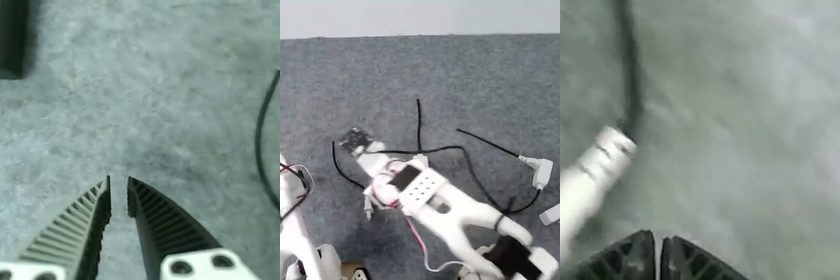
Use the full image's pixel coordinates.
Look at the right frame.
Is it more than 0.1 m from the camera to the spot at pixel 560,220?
Yes
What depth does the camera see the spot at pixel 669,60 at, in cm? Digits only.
17.8
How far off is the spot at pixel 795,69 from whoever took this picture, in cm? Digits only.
18.2
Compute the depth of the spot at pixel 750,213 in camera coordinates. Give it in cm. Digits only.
17.8
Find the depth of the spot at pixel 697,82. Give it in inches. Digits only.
7.0
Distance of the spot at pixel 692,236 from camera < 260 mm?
Yes
